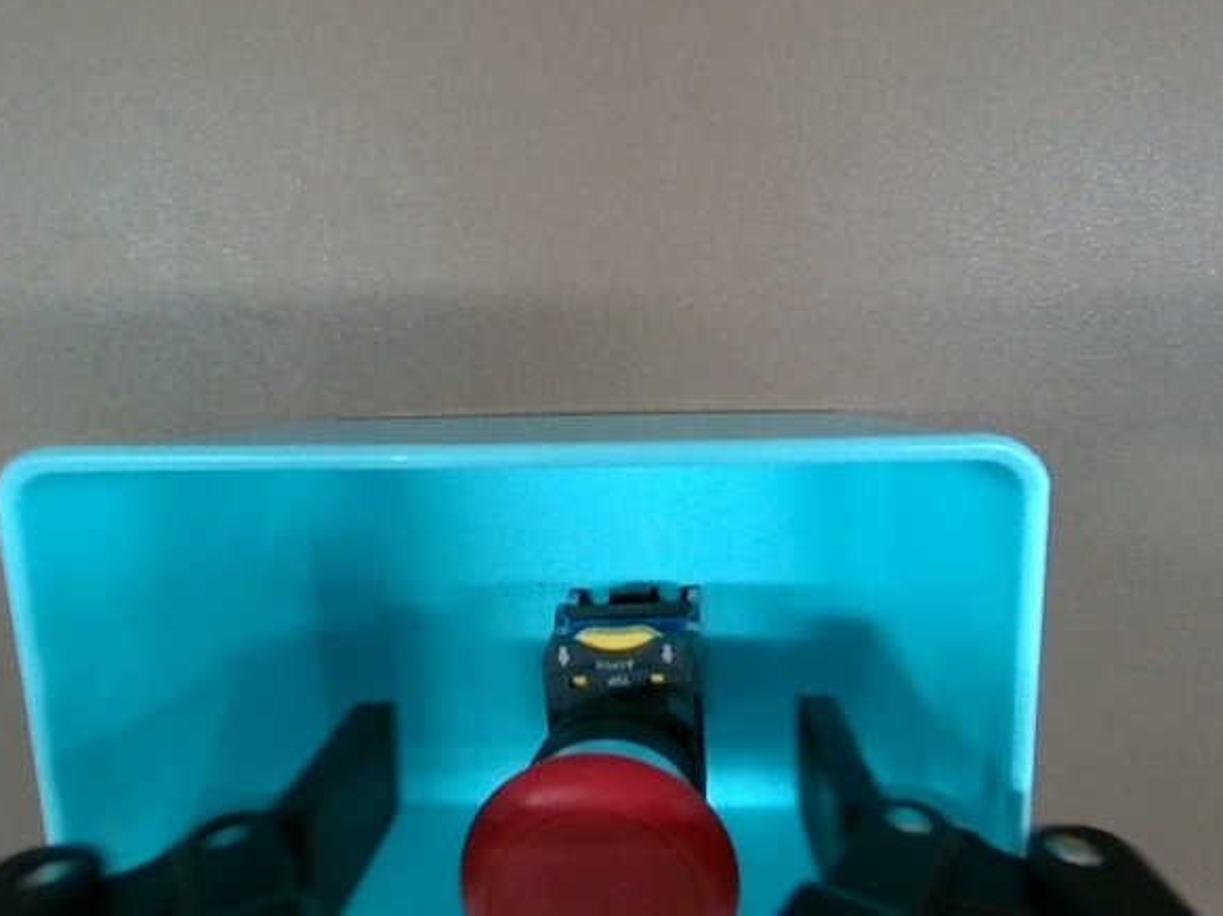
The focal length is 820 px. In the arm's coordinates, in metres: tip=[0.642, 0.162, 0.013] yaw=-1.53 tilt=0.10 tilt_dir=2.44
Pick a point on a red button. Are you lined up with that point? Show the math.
Red button: pixel (602, 858)
Where the gripper would land: (611, 675)
Gap right in the picture ≈ 0.009 m
Gap up in the picture ≈ 0.016 m, ignoring height (the point only appears below the landing spot because of the viewpoint)
Picture right, in the arm's axes = (cos(yaw), sin(yaw)) = (cos(-1.53), sin(-1.53)) = (0.041, -0.999)
Picture up, in the arm's axes = (-sin(yaw), cos(yaw)) = (0.999, 0.041)
Move = gap right * picture right + gap up * picture up = 0.009 * (0.041, -0.999) + 0.016 * (0.999, 0.041) = (0.016, -0.008) m
Goal = tip + move = (0.642, 0.162) + (0.016, -0.008) = (0.658, 0.154) m
Distance to move = sqrt(0.016^2 + (-0.008)^2) = 0.018 m
Lined up (within 0.02 m)? 0.018 < 0.02, so yes
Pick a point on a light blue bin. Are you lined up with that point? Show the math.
Light blue bin: pixel (223, 580)
Where the gripper would land: (611, 675)
Gap right in the picture ≈ -0.073 m
Gap up in the picture ≈ 0.033 m
Picture right, in the arm's axes = (cos(yaw), sin(yaw)) = (cos(-1.53), sin(-1.53)) = (0.041, -0.999)
Picture up, in the arm's axes = (-sin(yaw), cos(yaw)) = (0.999, 0.041)
Move = gap right * picture right + gap up * picture up = -0.073 * (0.041, -0.999) + 0.033 * (0.999, 0.041) = (0.030, 0.074) m
Goal = tip + move = (0.642, 0.162) + (0.030, 0.074) = (0.672, 0.236) m
Distance to move = sqrt(0.030^2 + 0.074^2) = 0.080 m
Lined up (within 0.02 m)? 0.080 >= 0.02, so no
